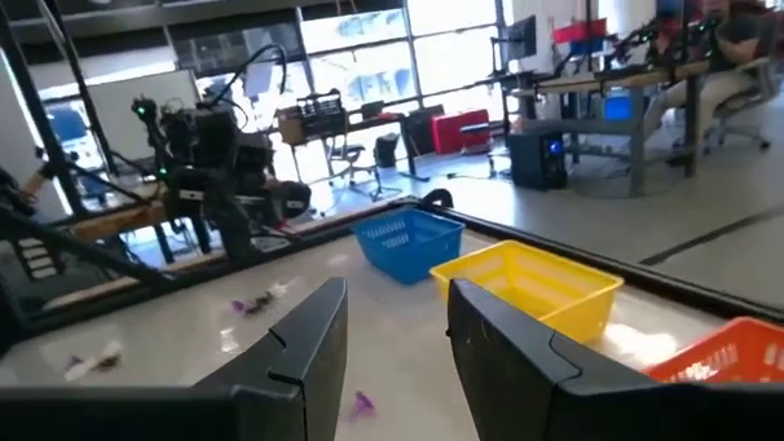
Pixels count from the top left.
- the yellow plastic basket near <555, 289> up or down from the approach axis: Down.
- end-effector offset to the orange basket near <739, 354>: Right: 244 mm, down: 124 mm, forward: 143 mm.
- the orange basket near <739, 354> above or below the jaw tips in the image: Below.
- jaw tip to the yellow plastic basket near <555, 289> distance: 371 mm.
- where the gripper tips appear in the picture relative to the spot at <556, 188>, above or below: Below.
